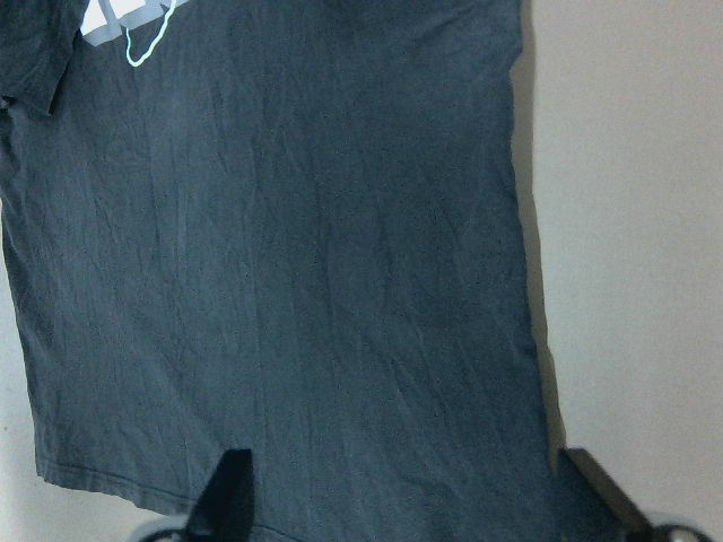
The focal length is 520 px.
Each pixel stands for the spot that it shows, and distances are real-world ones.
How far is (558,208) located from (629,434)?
12.1 centimetres

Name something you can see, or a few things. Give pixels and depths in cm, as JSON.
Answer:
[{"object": "shirt", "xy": [282, 247], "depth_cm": 36.7}]

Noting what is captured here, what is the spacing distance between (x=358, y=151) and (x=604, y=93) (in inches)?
5.66

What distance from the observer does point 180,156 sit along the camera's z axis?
0.417 meters

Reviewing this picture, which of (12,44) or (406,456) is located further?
(12,44)

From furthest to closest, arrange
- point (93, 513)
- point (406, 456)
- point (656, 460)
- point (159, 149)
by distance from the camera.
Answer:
1. point (93, 513)
2. point (159, 149)
3. point (406, 456)
4. point (656, 460)

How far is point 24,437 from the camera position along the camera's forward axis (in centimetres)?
59.2

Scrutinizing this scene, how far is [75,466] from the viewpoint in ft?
1.766

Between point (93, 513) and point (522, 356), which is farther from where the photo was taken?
point (93, 513)

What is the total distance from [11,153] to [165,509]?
1.284 feet

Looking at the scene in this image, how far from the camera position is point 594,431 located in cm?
27.3

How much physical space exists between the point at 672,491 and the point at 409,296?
167 mm

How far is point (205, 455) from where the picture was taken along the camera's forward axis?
42.6 cm

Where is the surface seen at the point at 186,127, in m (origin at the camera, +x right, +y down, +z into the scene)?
(-0.139, -0.112, 0.412)

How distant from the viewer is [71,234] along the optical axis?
507mm

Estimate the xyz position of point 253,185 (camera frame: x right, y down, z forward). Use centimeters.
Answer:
(-7.9, -6.0, 37.8)

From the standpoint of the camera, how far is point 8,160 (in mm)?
543

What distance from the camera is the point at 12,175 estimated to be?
1.784 feet
